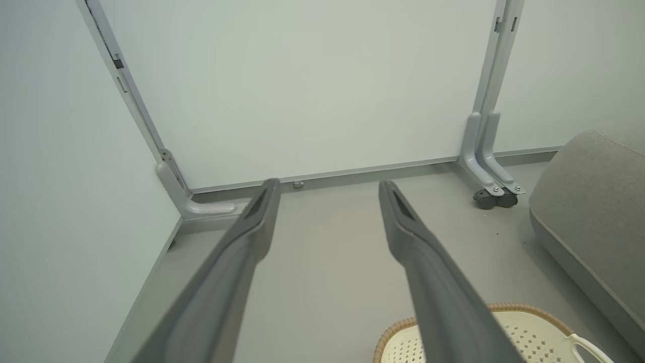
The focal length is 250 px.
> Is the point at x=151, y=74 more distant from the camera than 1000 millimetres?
no
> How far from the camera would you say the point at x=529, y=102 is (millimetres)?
~765 millimetres
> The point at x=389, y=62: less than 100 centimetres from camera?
yes
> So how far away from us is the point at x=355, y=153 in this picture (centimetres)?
~80.5 centimetres
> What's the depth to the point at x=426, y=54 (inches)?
~26.0 inches
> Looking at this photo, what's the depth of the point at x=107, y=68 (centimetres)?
~48.4 centimetres
